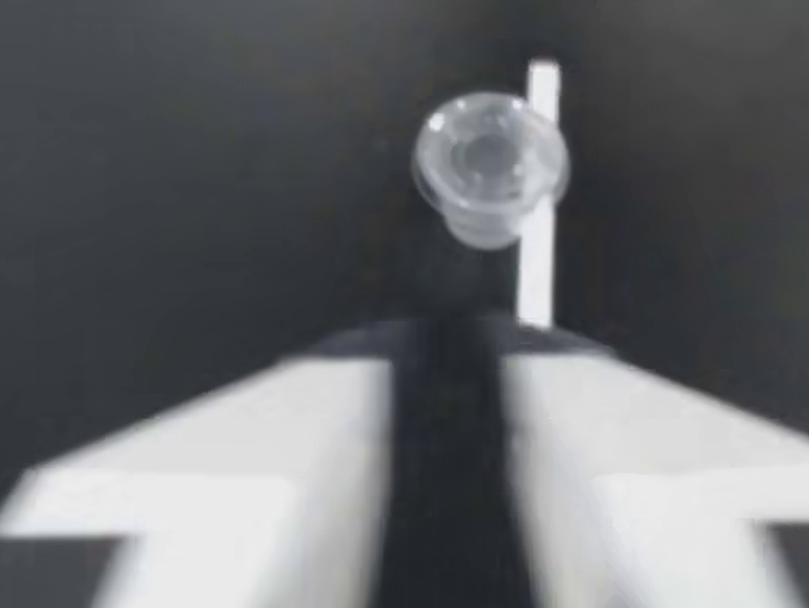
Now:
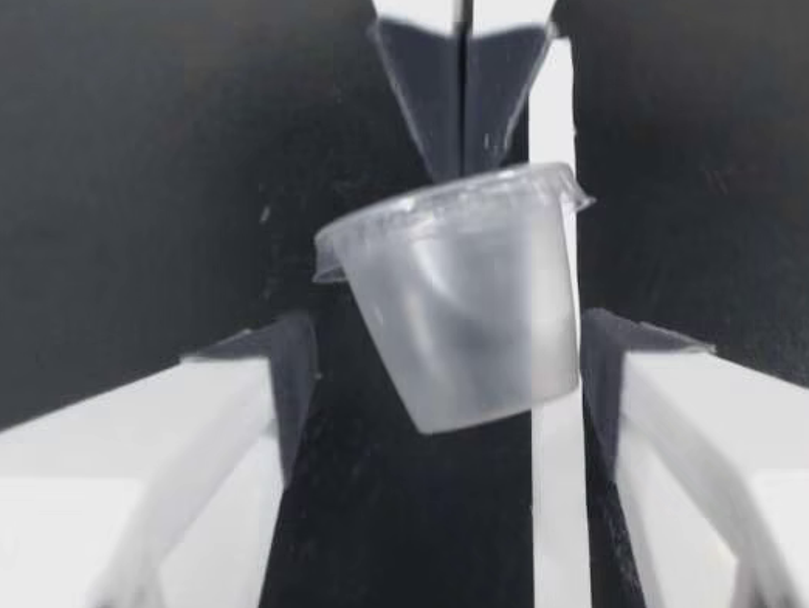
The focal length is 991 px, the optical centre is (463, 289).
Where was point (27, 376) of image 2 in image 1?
[252, 213]
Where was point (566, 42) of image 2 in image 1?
[554, 59]
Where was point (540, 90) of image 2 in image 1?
[538, 90]
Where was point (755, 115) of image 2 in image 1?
[656, 110]
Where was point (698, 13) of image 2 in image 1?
[629, 56]
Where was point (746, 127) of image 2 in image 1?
[650, 116]
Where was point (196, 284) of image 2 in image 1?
[344, 174]
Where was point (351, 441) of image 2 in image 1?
[426, 253]
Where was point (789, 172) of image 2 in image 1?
[672, 139]
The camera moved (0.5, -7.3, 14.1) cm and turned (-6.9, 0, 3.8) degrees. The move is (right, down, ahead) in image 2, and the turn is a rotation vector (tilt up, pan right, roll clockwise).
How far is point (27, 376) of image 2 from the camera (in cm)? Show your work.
Same point in image 1: (252, 213)
Lens distortion: small
Corrected for the turn = (252, 213) rotated by (6.9, 0, -3.8) degrees = (240, 106)
Shift in y = 106 − 376 = -270 px
Pixels from centre = 106 − 289 = -183 px
Depth = (focal length × move down − pixels from centre × move ahead) / shift = (991 × (-7.3) − (-183) × 14.1) / (-270) = (-7234.3 − (-2580.3)) / (-270) = -4654 / (-270) = 17.2 cm
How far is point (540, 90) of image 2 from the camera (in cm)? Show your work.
Same point in image 1: (538, 90)
Lens distortion: small
Corrected for the turn = (538, 90) rotated by (6.9, 0, -3.8) degrees = (523, -43)
Shift in y = -43 − 90 = -133 px
Pixels from centre = -43 − 289 = -332 px
Depth = (focal length × move down − pixels from centre × move ahead) / shift = (991 × (-7.3) − (-332) × 14.1) / (-133) = (-7234.3 − (-4681.2)) / (-133) = -2553.1 / (-133) = 19.2 cm
